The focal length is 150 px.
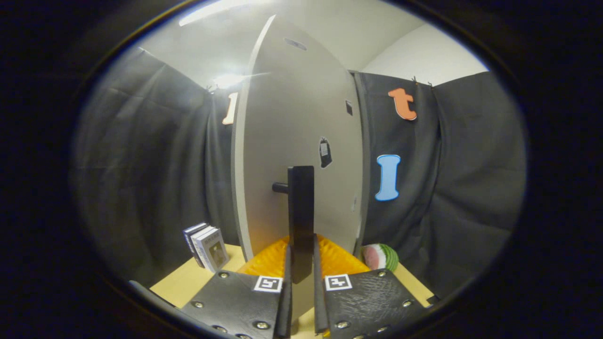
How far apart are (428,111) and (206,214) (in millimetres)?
1729

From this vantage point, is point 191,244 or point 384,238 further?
point 384,238

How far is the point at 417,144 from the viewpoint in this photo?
829 millimetres

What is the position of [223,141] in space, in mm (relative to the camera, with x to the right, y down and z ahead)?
(-504, -238, 834)

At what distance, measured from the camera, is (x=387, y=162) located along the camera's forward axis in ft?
2.88

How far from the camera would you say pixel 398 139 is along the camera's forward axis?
0.85 metres

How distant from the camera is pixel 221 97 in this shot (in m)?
0.84

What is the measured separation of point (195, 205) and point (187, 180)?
7.06 inches

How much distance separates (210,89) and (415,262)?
2.26 metres

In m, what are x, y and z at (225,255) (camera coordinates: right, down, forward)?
(-0.429, 0.495, 0.641)

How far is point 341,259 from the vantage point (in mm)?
98

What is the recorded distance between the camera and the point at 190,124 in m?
0.70

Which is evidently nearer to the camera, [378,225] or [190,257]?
[190,257]

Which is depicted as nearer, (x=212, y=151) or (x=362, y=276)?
(x=362, y=276)

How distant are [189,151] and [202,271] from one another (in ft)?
2.53

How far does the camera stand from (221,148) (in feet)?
2.73

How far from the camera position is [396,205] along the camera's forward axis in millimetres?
898
